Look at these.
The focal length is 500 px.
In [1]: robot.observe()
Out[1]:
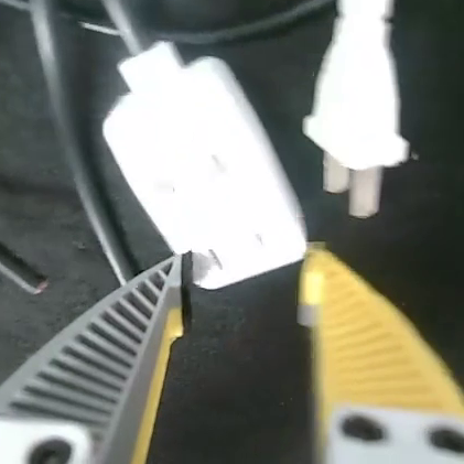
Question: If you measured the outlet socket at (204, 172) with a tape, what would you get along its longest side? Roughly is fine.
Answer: 6cm

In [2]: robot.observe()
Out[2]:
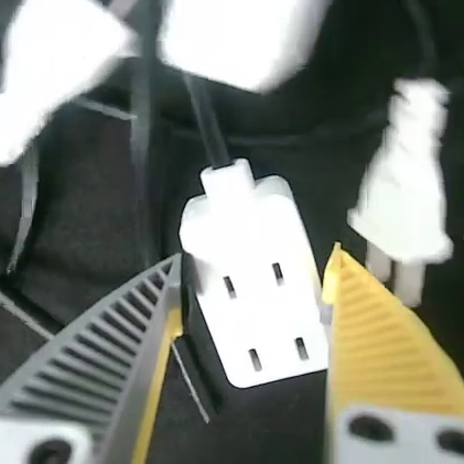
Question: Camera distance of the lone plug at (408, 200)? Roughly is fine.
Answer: 11cm

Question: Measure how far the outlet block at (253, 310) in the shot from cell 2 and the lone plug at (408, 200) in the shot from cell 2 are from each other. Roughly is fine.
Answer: 4cm

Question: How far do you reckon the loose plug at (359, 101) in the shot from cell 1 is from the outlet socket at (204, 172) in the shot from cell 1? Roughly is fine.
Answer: 4cm

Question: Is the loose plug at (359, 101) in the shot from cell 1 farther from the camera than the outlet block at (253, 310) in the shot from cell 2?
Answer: no

